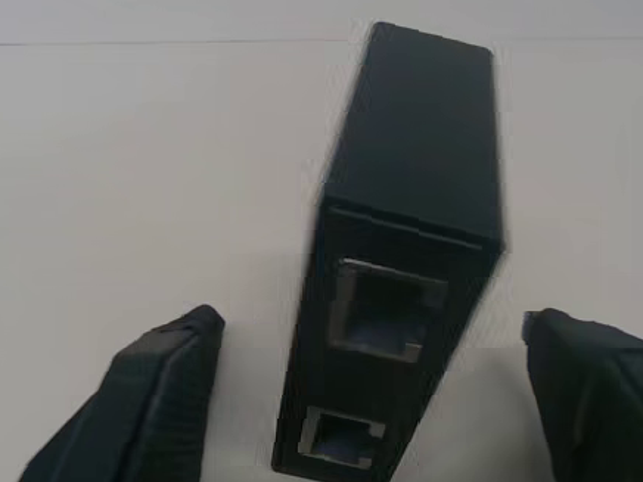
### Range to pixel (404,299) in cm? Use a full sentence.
Pixel (404,299) is at a depth of 6.5 cm.

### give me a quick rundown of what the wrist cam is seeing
A black rectangular box with two squarish metal-edged openings on its near end sits on a plain, pale surface. Two dark gripper fingers show at the lower left and right, one on either side of the box. Nothing else is on the surface in view.

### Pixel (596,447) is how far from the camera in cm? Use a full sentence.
Looking through the camera, pixel (596,447) is about 7.0 cm away.

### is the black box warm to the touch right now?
Can't tell from a photo.

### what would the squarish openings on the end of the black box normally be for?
Plugging in cables, by the look of them.

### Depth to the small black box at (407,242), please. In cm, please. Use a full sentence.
The camera sees the small black box at (407,242) at a depth of 6.1 cm.

